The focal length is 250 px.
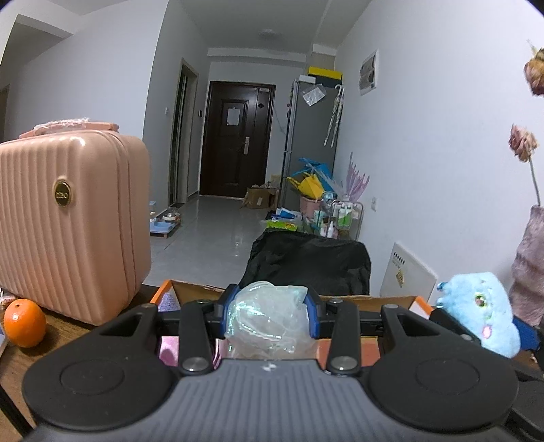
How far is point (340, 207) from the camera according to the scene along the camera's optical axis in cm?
173.0

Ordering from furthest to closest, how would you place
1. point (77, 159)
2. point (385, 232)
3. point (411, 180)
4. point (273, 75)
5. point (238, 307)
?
point (273, 75) → point (385, 232) → point (411, 180) → point (77, 159) → point (238, 307)

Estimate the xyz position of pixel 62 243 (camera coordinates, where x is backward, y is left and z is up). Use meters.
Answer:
(-0.204, 0.224, -0.017)

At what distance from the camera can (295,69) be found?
12.640ft

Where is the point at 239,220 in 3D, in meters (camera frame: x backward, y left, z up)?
(-3.378, 0.414, 0.092)

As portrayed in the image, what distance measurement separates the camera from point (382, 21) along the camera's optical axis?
133.9 centimetres

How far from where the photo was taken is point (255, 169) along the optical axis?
175.87 inches

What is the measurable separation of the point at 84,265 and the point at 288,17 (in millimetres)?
3402

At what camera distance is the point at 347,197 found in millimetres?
2055

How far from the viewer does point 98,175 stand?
200 mm

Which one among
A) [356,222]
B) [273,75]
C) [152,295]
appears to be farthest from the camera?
[273,75]

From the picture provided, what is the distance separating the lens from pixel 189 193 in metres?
4.05

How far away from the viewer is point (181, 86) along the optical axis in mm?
2968

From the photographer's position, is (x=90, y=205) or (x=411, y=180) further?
(x=411, y=180)

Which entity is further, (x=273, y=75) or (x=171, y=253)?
(x=273, y=75)

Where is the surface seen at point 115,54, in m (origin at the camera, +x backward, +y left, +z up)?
(-1.819, 1.627, 1.810)

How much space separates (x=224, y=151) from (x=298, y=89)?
7.199 ft

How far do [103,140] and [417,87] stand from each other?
142.8 cm

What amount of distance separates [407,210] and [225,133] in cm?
375.2

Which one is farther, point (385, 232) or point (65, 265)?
point (385, 232)

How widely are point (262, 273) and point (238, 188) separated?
3.70 meters

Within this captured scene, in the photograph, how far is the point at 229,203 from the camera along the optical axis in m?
4.19

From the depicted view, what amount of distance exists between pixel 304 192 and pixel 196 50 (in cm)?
271.6
